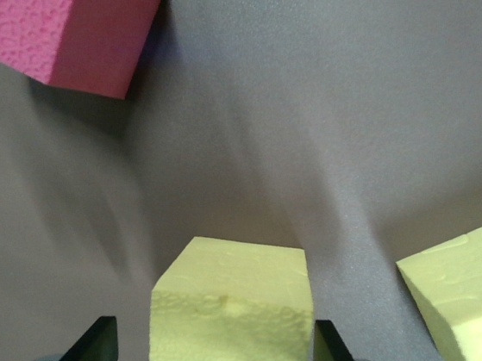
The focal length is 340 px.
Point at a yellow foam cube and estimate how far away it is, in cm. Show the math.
Location: (231, 308)
Opposite edges: (150, 325), (311, 325)
Size in the image = 311 - 150 = 161 px
Real size ≈ 5.8 cm
Depth = focal length × real size / size in the image = 340 × 5.8 / 161 = 12.2 cm
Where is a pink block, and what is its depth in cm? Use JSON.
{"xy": [82, 45], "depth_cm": 12.0}
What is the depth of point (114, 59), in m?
0.144
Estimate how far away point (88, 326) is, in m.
0.201
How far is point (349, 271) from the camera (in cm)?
17.4
